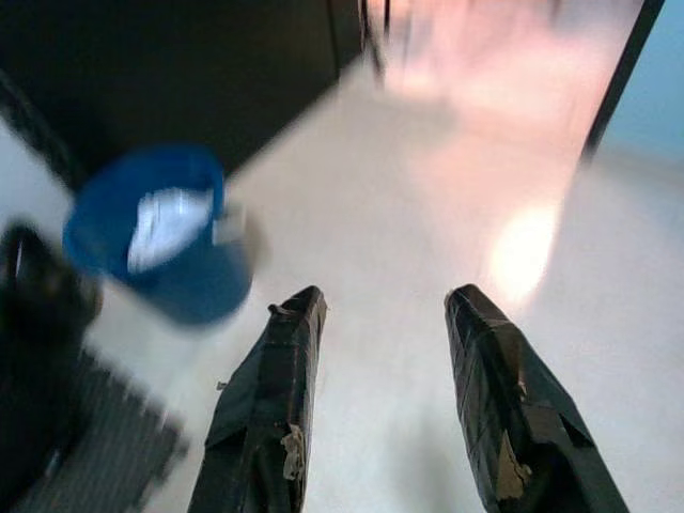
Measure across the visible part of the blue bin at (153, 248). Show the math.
Physical size ~ 35.1 cm
Endpoints: (128, 154), (172, 317)
Size in the image = sqrt((172 - 128)**2 + (317 - 154)**2) = 169 px
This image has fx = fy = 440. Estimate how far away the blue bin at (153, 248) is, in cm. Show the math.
Distance from the camera = focal length * physical size / size in the image = 440 * 35.1 / 169 = 91.4 cm
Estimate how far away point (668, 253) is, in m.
0.911
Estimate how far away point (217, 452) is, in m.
0.064
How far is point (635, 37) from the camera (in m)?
0.907
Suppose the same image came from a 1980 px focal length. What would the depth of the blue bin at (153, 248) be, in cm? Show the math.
Distance from the camera = focal length * physical size / size in the image = 1980 * 35.1 / 169 = 411.2 cm
